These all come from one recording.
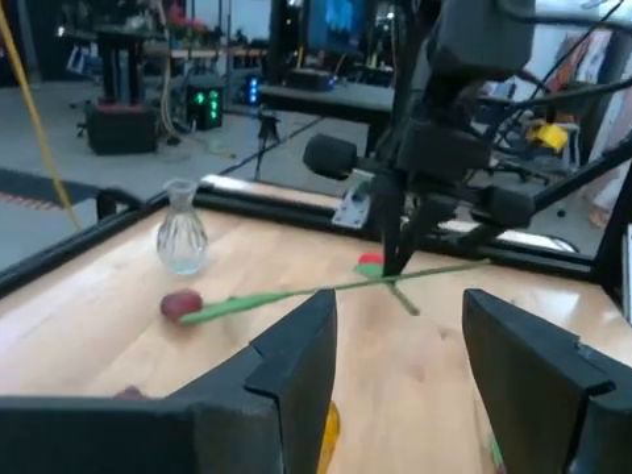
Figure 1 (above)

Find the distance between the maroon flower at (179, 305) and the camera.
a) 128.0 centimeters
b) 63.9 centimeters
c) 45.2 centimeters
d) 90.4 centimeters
c
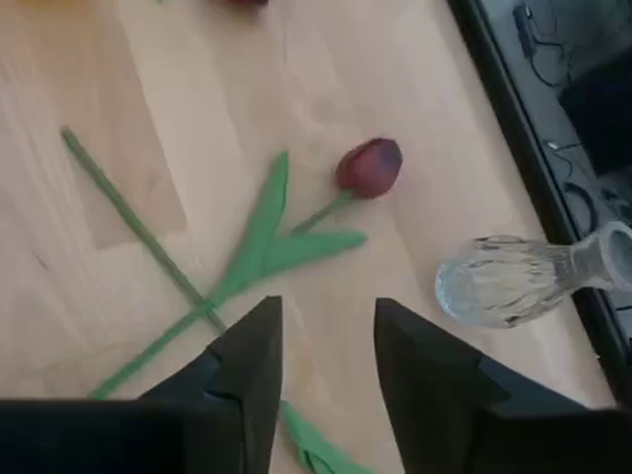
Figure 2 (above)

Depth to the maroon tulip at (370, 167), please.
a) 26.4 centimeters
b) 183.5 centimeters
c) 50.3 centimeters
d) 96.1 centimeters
a
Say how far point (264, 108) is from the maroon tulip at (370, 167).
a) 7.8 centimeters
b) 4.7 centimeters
a
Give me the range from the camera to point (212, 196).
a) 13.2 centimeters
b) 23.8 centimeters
b
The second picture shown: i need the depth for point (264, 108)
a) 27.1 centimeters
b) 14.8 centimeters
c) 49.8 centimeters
a
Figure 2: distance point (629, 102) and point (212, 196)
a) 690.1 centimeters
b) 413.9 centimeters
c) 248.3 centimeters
c
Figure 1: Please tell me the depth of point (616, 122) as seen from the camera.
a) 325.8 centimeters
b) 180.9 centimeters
a
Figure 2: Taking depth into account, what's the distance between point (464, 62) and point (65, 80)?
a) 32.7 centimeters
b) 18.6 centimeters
a
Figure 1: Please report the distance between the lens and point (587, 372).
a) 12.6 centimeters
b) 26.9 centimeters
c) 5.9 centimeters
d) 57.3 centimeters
c
